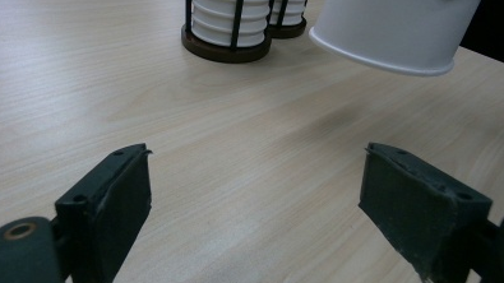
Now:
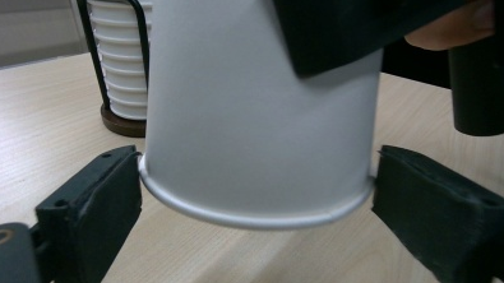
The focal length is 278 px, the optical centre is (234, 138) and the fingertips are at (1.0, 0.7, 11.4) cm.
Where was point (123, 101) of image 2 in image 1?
[209, 25]
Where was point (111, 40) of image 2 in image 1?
out of view
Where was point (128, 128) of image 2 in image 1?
[210, 51]
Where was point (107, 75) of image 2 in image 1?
out of view
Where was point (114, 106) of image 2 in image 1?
[196, 29]
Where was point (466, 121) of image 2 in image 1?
out of view
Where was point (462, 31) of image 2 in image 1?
out of view
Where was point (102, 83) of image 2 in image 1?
[189, 5]
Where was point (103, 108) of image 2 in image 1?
[184, 30]
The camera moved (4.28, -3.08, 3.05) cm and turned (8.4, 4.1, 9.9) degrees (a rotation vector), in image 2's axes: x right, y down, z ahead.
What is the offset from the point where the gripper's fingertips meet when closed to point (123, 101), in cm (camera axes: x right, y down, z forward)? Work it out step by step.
Same point in image 1: (209, 25)
Lens distortion: small
With the camera's turn undone = (209, 25) rotated by (-8.4, -4.1, -9.9) degrees = (175, 76)
Parallax in x = 175 - 123 = 52 px
Pixels from centre = 175 - 234 = -59 px
Depth = (focal length * move right - pixels from centre * move ahead) / parallax = (278 * 4.28 - (-59) * 3.05) / 52 = (1189.84 - (-179.95)) / 52 = 1369.79 / 52 = 26.3 cm
Right of the camera = (x - centre x) * depth / focal length = (123 - 234) * 26.3 / 278 = -10.5 cm
Down from the camera = (y - centre y) * depth / focal length = (101 - 138) * 26.3 / 278 = -3.5 cm
From the fingertips = (right, down, depth) - fingertips = (-10.5, -3.5, 26.3) - (1.0, 0.7, 11.4) = (-11.5, -4.2, 14.9) cm
Is that point where the fingertips would close? no
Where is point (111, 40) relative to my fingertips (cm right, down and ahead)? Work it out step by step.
Same point in image 1: out of view, so can't triangulate
Depth ~ 23.4 cm
Right of the camera ~ -10.5 cm
Down from the camera ~ -8.3 cm
From the fingertips = (right, down, depth) - fingertips = (-10.5, -8.3, 23.4) - (1.0, 0.7, 11.4) = (-11.5, -9.0, 12.0) cm
Is that point where the fingertips would close? no
